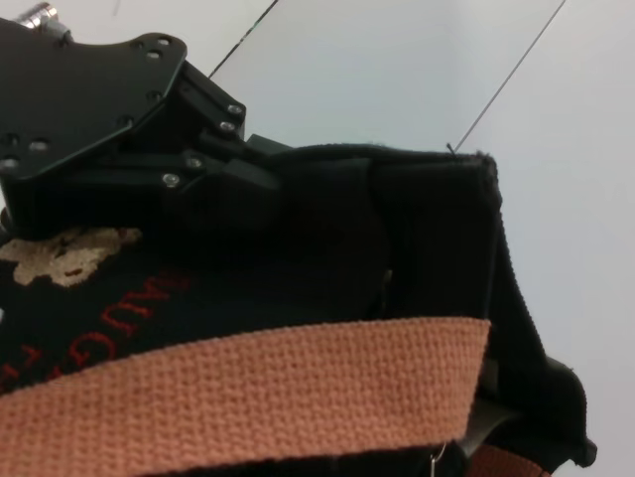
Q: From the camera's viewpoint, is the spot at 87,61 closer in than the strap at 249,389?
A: No.
